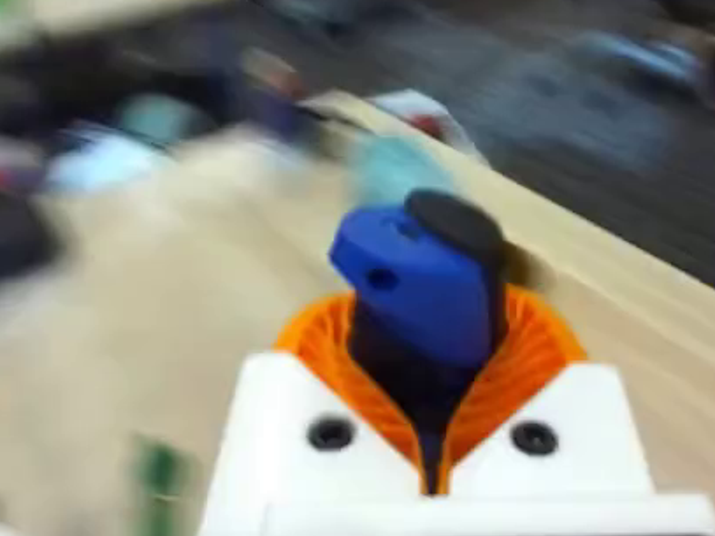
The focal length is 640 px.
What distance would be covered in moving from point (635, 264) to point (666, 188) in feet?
5.637

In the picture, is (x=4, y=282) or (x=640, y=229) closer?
(x=4, y=282)

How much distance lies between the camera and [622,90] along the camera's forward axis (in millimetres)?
2732

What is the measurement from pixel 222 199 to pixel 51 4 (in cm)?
170.8

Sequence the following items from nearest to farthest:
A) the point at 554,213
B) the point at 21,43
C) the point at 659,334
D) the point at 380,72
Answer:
1. the point at 659,334
2. the point at 554,213
3. the point at 21,43
4. the point at 380,72

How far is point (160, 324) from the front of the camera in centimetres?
64.2

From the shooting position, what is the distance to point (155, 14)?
207.2 cm

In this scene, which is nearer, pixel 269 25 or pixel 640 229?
pixel 640 229

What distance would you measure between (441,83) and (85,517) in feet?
9.108

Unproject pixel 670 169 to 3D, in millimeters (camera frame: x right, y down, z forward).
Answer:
(1122, -353, 2212)

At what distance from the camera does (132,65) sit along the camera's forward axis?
2430mm

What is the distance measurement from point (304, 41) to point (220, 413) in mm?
3355

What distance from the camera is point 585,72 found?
2915 mm

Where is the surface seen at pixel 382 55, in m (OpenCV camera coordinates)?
(0.131, -1.107, 3.315)

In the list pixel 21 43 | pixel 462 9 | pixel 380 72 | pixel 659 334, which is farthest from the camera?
pixel 462 9

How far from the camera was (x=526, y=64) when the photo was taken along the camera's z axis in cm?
305.3

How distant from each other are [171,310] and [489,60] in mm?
2832

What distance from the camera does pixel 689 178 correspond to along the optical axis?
215.9 centimetres

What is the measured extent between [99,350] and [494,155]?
2.020 metres

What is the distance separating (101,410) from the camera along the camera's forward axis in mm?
568

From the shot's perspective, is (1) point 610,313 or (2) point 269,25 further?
(2) point 269,25

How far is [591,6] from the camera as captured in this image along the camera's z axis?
3618 millimetres

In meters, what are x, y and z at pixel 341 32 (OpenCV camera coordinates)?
(-0.087, -1.349, 3.665)
